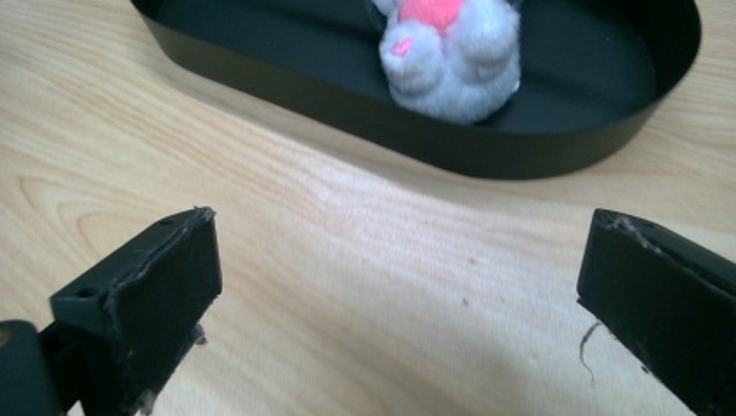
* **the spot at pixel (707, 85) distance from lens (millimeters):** 175
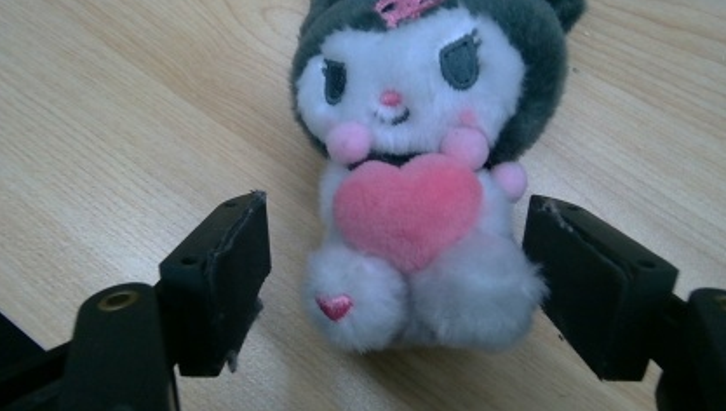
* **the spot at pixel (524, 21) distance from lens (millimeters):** 84
